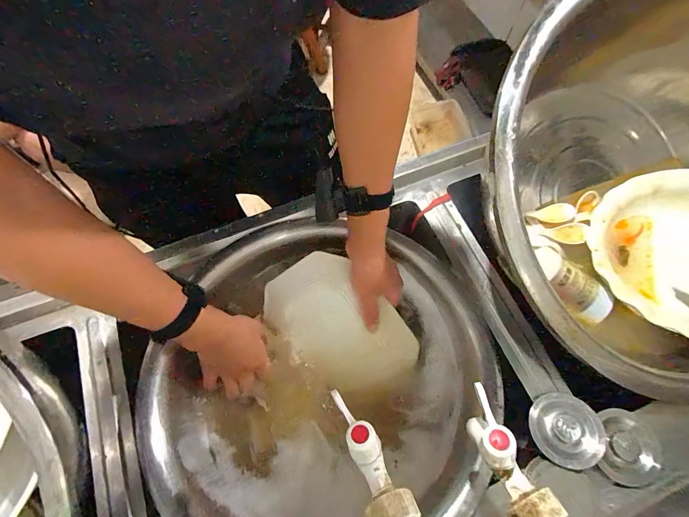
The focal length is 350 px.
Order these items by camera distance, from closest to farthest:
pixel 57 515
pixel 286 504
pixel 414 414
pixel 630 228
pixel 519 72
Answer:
pixel 57 515 < pixel 519 72 < pixel 286 504 < pixel 414 414 < pixel 630 228

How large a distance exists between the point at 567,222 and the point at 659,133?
272 millimetres

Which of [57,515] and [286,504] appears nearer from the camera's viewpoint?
[57,515]

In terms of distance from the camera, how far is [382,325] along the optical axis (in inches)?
20.64

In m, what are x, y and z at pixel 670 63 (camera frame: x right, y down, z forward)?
(0.559, -0.335, 0.598)

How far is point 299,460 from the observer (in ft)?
1.62

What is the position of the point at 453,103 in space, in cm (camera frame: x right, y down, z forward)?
(48.9, -69.6, 157.1)

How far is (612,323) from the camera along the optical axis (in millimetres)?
540

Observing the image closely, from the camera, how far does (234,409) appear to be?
524 mm

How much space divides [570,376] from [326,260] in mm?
368

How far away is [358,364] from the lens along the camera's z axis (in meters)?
0.52

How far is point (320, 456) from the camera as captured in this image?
492mm

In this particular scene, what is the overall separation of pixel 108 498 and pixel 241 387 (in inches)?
7.58

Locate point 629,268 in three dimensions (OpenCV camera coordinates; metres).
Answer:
(0.485, 0.018, 0.592)

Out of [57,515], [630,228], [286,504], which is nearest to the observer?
[57,515]

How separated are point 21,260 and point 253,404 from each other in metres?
0.35

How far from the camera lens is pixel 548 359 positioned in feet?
1.57

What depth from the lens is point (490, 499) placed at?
417 mm

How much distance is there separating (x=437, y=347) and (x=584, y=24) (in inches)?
29.33

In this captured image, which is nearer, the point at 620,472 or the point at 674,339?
the point at 620,472

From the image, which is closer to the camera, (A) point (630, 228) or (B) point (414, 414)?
(B) point (414, 414)

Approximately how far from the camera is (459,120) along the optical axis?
5.060 ft

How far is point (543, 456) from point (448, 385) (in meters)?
0.14
